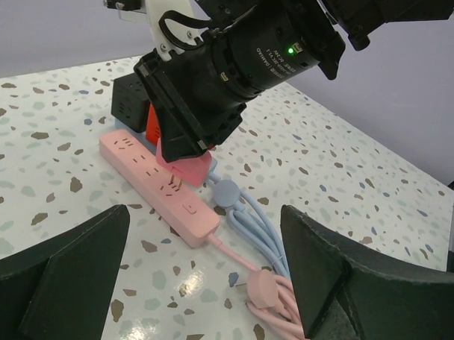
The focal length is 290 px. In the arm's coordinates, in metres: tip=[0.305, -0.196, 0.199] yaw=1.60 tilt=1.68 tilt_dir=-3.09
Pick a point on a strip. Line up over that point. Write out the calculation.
Strip: pixel (163, 191)
Going straight down, the gripper lands at: (155, 335)
Gap right in the picture ≈ -0.017 m, after correcting for the viewing angle (in raw pixels, the point is right of the landing spot)
Gap up in the picture ≈ 0.151 m
Picture right, in the arm's axes = (cos(yaw), sin(yaw)) = (cos(1.60), sin(1.60)) = (-0.029, 1.000)
Picture up, in the arm's axes = (-sin(yaw), cos(yaw)) = (-1.000, -0.029)
Move = gap right × picture right + gap up × picture up = -0.017 × (-0.029, 1.000) + 0.151 × (-1.000, -0.029) = (-0.151, -0.021) m
Target = tip + move = (0.305, -0.196) + (-0.151, -0.021) = (0.154, -0.217) m
Distance to move = √((-0.151)² + (-0.021)²) = 0.152 m
Lined up before moving (within 0.02 m)? 0.152 ≥ 0.02, so no
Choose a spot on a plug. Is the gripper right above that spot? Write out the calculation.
Plug: pixel (193, 168)
Going straight down, the gripper lands at: (155, 335)
Gap right in the picture ≈ 0.009 m
Gap up in the picture ≈ 0.147 m
Picture right, in the arm's axes = (cos(yaw), sin(yaw)) = (cos(1.60), sin(1.60)) = (-0.029, 1.000)
Picture up, in the arm's axes = (-sin(yaw), cos(yaw)) = (-1.000, -0.029)
Move = gap right × picture right + gap up × picture up = 0.009 × (-0.029, 1.000) + 0.147 × (-1.000, -0.029) = (-0.147, 0.005) m
Target = tip + move = (0.305, -0.196) + (-0.147, 0.005) = (0.158, -0.191) m
Distance to move = √((-0.147)² + 0.005²) = 0.147 m
Lined up (within 0.02 m)? 0.147 ≥ 0.02, so no
